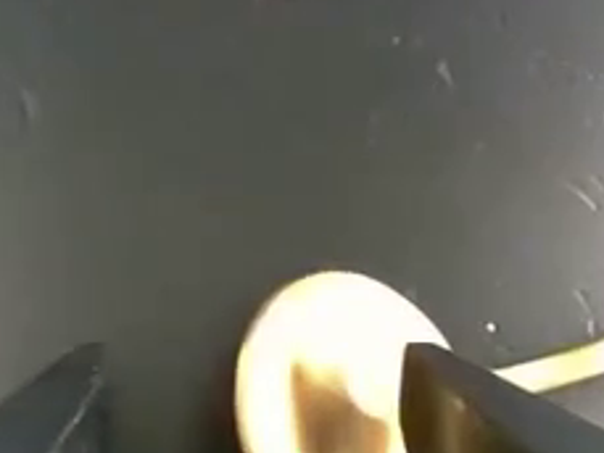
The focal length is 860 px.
point (x=565, y=59) vs point (x=299, y=362) closest: point (x=299, y=362)
point (x=433, y=17) depth (from camera) (centimetres): 14.2
camera depth of point (x=542, y=264) (centimetres): 13.2
